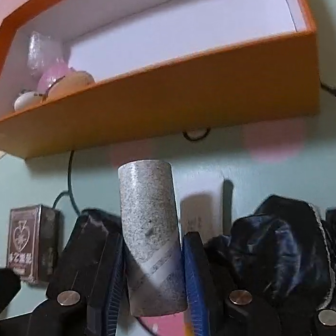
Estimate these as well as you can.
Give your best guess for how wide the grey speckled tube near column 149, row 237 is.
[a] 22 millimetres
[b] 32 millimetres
a
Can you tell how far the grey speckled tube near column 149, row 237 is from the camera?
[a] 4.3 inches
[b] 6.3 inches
a
